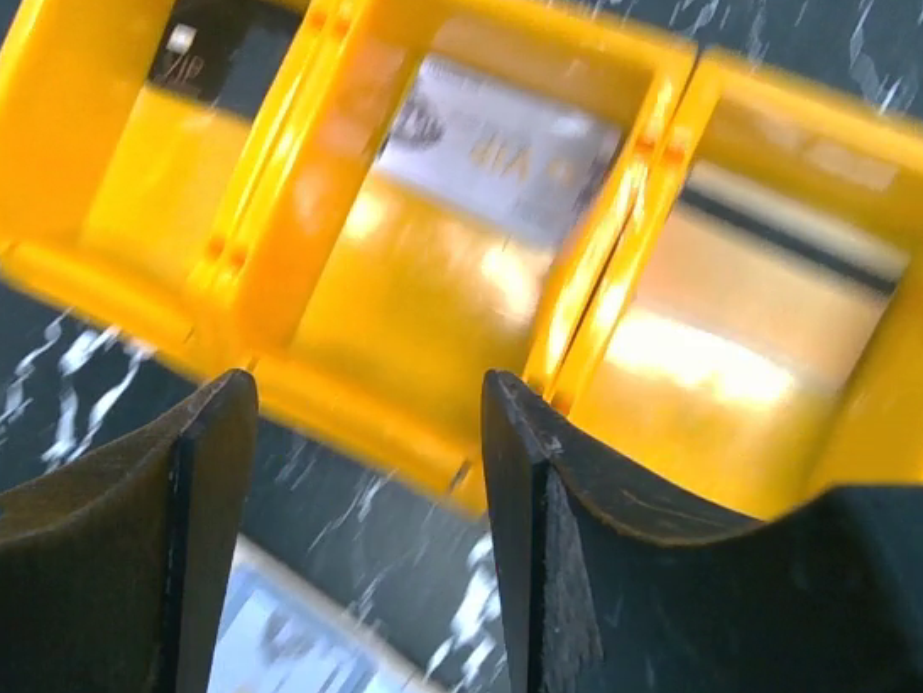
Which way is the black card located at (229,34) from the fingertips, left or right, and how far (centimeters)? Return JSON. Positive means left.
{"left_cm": 7}
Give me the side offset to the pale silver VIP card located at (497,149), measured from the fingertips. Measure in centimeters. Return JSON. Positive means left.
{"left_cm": -5}
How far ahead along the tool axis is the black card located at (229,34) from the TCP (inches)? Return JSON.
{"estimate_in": 9}
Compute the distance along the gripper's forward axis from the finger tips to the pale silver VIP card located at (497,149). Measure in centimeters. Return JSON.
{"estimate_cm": 17}
